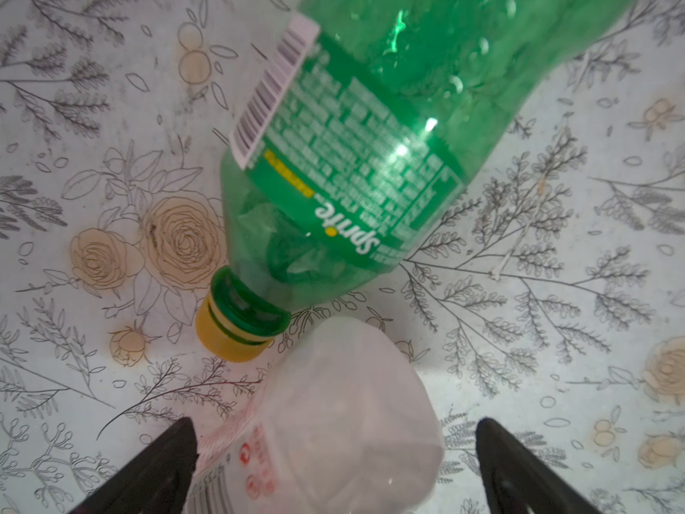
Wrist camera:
Which one is closer up, the point at 528,218 or the green bottle @ 383,155? Use a full sentence.
=> Between the point at 528,218 and the green bottle @ 383,155, the one that comes first in depth is the green bottle @ 383,155.
Please identify which of the point at 296,475 and the point at 591,480 is nearest the camera. Use a full sentence.
=> Between the point at 296,475 and the point at 591,480, the one that comes first in depth is the point at 296,475.
Estimate depth: the point at 117,401. Give it in centimetres. Use a full sentence.
=> The point at 117,401 is at a depth of 13.9 cm.
How far away from the viewer does the point at 25,166 sit, in centimetres? Use a full sentence.
=> The point at 25,166 appears at a camera distance of 12.3 cm.
How far from the camera would you say the point at 309,153 is, in centimetres? Use a full sentence.
=> The camera sees the point at 309,153 at a depth of 6.1 cm.
